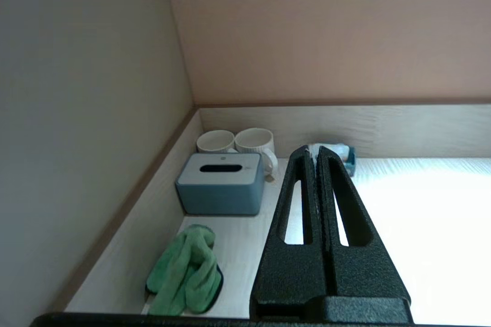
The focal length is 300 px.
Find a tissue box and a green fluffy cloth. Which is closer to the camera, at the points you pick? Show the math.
Tissue box: at (220, 180), depth ≈ 57.9 cm
Green fluffy cloth: at (183, 280), depth ≈ 46.4 cm
Compare the depths: 46.4 < 57.9
Answer: green fluffy cloth
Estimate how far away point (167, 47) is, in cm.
57.4
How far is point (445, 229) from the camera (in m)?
0.571
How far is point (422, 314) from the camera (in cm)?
44.5
